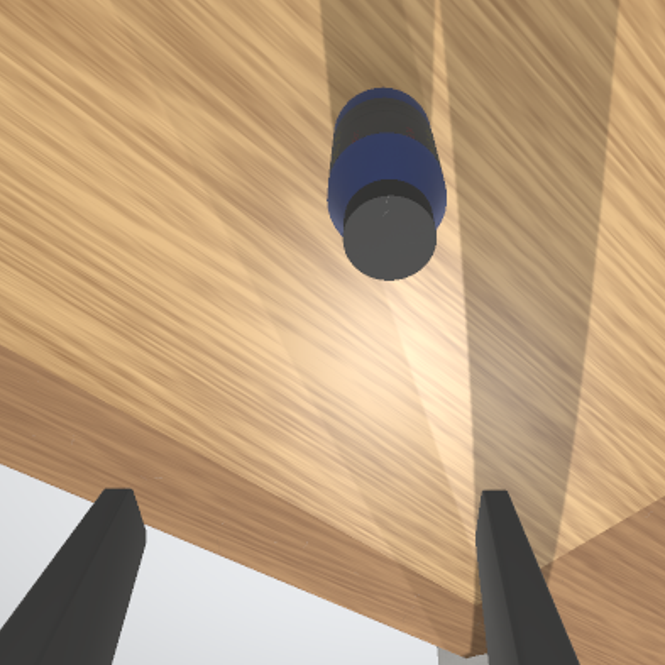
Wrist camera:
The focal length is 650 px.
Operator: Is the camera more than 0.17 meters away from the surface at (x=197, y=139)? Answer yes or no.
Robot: yes
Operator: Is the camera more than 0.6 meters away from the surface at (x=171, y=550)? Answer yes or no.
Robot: yes
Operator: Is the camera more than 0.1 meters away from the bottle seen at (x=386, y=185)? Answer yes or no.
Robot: yes
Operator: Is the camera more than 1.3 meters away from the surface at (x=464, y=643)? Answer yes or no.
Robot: no
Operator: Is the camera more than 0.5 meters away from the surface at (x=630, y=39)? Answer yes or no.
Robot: no
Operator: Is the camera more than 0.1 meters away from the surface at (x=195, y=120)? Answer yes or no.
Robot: yes
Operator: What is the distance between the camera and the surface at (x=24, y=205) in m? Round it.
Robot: 0.31 meters
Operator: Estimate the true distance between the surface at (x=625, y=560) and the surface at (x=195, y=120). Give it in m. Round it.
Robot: 0.41 meters
